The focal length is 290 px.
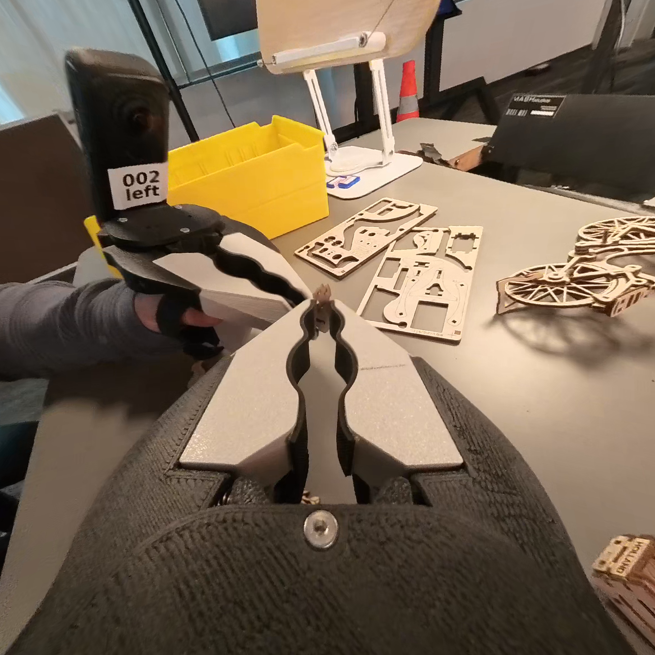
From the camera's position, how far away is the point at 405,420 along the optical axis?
0.244 ft

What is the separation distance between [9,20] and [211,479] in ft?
9.741

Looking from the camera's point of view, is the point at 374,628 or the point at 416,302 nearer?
the point at 374,628

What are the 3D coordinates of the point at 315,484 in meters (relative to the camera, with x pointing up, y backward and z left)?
(-0.096, -0.176, 0.008)

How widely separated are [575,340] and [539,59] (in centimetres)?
482.3

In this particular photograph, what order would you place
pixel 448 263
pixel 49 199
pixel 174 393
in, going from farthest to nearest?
1. pixel 49 199
2. pixel 448 263
3. pixel 174 393

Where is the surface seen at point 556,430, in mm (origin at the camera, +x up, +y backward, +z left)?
(-61, -171, -133)

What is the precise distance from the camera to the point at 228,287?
0.508 feet

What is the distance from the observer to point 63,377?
291 mm

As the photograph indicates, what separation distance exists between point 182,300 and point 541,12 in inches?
190.59

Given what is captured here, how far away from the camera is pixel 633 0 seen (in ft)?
10.065

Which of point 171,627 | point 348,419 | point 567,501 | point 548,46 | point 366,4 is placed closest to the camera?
point 171,627

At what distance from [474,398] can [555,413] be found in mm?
44

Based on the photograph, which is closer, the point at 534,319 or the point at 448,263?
the point at 534,319

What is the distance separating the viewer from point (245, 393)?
82 mm

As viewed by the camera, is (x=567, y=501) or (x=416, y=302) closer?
(x=567, y=501)

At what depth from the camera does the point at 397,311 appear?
0.258m

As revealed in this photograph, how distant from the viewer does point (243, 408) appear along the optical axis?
0.077 m

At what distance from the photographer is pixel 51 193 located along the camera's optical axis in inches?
78.30

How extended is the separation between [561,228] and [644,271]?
83 millimetres

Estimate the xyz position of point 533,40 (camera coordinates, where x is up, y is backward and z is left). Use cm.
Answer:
(305.4, -312.4, -217.8)

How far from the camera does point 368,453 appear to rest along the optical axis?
68 mm

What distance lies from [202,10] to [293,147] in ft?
3.720
